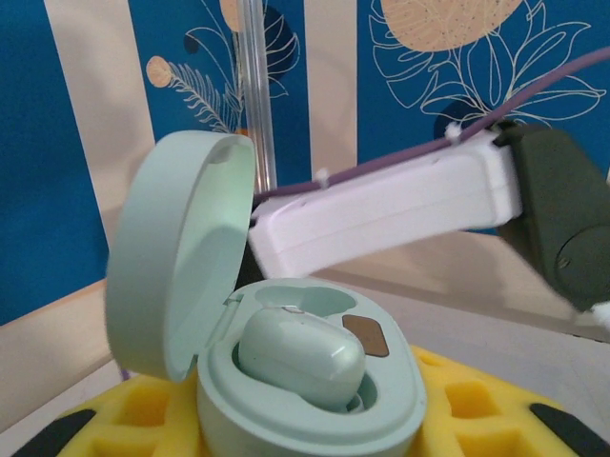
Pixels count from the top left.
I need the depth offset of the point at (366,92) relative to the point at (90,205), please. Roughly 159 millimetres.
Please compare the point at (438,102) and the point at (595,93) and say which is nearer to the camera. The point at (595,93).
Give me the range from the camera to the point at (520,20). Roughly 564 millimetres.
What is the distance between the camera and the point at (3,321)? Roughly 486 millimetres.
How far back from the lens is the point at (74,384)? Roughly 575 millimetres.
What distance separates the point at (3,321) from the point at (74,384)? Roughly 154 millimetres.
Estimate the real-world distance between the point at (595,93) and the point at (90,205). Roughly 769 millimetres.
